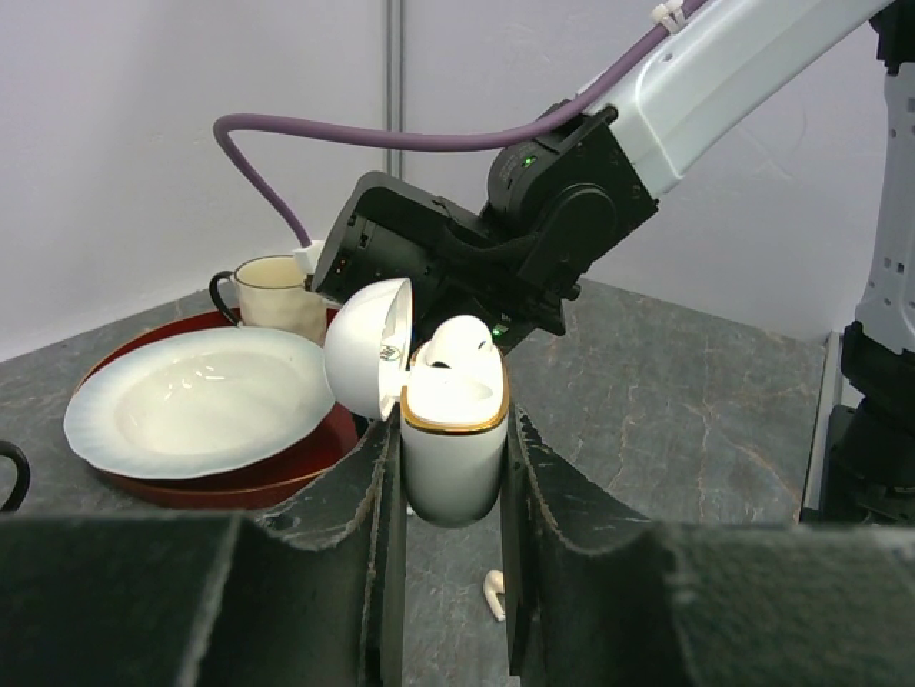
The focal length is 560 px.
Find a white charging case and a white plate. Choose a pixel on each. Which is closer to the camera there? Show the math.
White charging case: at (455, 404), depth ~ 11.3 cm
White plate: at (210, 401), depth ~ 49.0 cm
Compare the depths: 11.3 < 49.0
Answer: white charging case
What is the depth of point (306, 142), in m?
0.83
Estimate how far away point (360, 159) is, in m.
0.94
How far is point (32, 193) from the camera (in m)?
0.56
